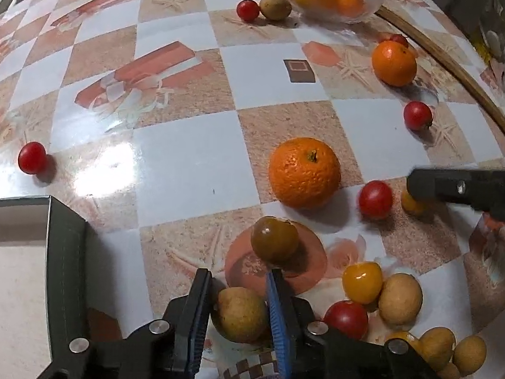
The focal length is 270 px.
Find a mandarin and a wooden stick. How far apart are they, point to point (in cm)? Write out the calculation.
Mandarin: pixel (304, 175), depth ≈ 11.6 cm
Wooden stick: pixel (439, 54), depth ≈ 18.6 cm
Gap in the image plane ≈ 23.5 cm
Depth gap = 18.6 - 11.6 = 7.0 cm
Straight-line distance = √(gap in the image plane² + depth gap²) = √(23.5² + 7.0²) = 24.5 cm
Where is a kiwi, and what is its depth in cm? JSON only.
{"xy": [439, 339], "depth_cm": 9.9}
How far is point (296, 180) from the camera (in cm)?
11.7
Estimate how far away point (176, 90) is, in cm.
16.2
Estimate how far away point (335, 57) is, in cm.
18.0
